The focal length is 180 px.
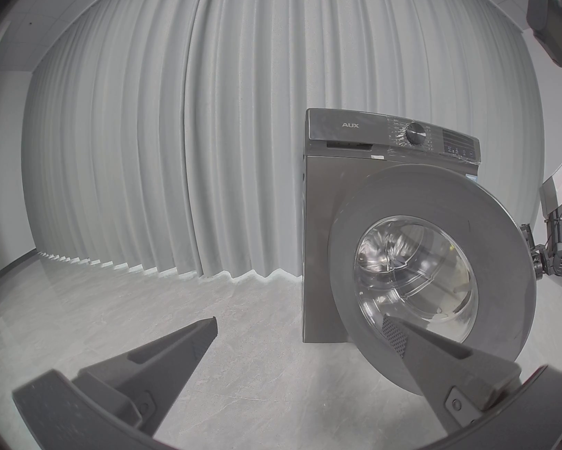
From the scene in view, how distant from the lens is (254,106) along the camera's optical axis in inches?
32.62

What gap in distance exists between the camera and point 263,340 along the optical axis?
691 millimetres

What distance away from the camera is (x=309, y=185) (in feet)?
1.504

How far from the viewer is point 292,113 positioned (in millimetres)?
832

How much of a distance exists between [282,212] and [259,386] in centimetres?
82.8

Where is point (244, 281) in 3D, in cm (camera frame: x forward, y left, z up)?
(112.8, 23.6, -36.1)

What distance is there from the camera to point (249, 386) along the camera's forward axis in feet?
1.602

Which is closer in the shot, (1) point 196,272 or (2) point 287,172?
(2) point 287,172

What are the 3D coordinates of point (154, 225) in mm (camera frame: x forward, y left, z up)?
(1079, 856, 2)

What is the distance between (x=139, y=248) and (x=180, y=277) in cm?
38.2

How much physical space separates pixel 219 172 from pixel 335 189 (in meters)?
0.719

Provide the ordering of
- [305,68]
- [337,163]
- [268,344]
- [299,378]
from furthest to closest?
1. [305,68]
2. [268,344]
3. [299,378]
4. [337,163]

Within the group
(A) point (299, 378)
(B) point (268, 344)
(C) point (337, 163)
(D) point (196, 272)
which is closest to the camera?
(C) point (337, 163)

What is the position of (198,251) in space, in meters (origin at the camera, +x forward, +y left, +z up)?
(1.088, 0.526, -0.167)

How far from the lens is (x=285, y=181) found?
0.964 m

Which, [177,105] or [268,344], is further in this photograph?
[177,105]

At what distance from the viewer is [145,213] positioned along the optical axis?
1.028 metres

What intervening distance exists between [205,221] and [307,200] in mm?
793

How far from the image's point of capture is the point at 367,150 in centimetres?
40.8

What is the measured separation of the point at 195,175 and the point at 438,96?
1.597 metres

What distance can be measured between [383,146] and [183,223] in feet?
3.690

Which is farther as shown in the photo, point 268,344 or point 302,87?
point 302,87

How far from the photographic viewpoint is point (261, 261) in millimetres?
1111
